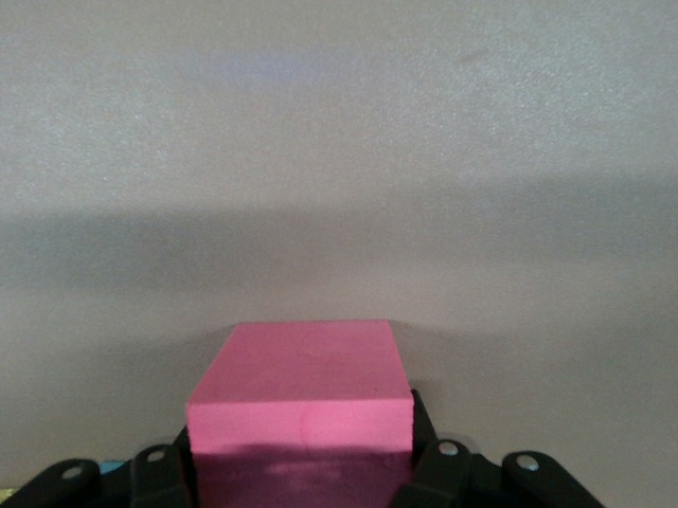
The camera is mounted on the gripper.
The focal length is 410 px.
> Are my fingertips within 9.1 cm of the pink-red block at <299, 407>? Return a boolean.
true
